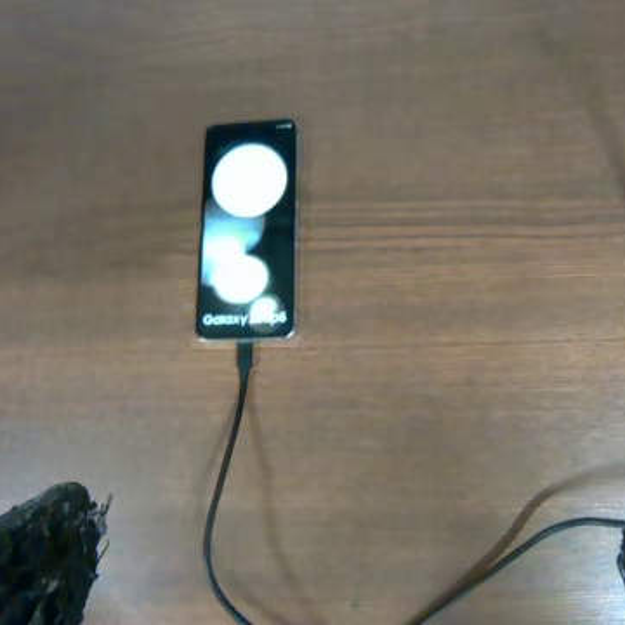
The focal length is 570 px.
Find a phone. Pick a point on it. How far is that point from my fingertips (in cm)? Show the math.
Where the fingertips would meet: pixel (367, 518), depth ≈ 9.5 cm
Phone: pixel (247, 210), depth ≈ 41.2 cm
Ahead = object depth - fingertip depth = 41.2 - 9.5 = 31.7 cm
Right of the fingertips ≈ -8.8 cm
Down from the fingertips ≈ -10.8 cm
Total distance = sqrt(ahead^2 + right^2 + down^2) = sqrt(31.7^2 + (-8.8)^2 + (-10.8)^2) = 34.6 cm
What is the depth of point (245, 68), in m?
0.45
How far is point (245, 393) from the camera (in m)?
0.39
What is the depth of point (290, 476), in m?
0.37
